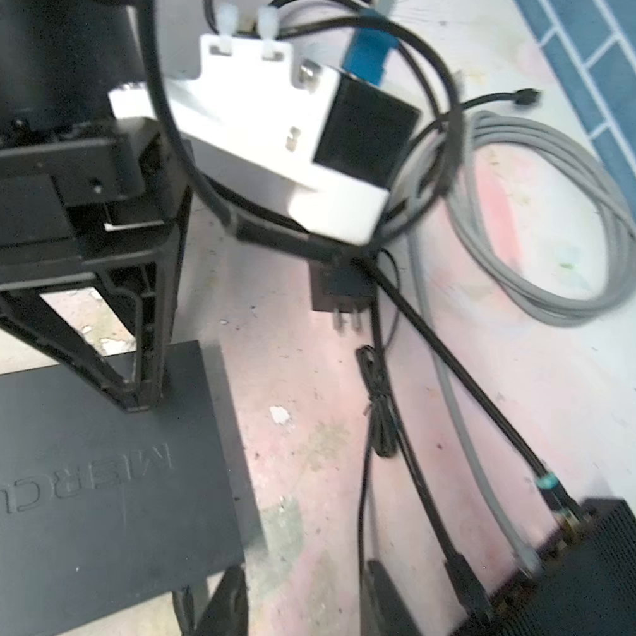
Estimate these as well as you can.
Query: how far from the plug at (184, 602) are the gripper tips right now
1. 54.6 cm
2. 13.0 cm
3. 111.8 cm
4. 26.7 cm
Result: 2.
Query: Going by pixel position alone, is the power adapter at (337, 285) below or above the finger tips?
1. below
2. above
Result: 2.
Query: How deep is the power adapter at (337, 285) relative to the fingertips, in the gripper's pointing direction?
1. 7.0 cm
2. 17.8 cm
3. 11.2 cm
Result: 2.
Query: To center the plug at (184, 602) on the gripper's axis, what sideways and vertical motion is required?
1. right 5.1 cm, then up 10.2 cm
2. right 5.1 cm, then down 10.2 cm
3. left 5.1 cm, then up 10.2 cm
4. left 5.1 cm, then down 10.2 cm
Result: 4.
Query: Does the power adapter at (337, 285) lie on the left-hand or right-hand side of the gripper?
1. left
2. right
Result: 2.
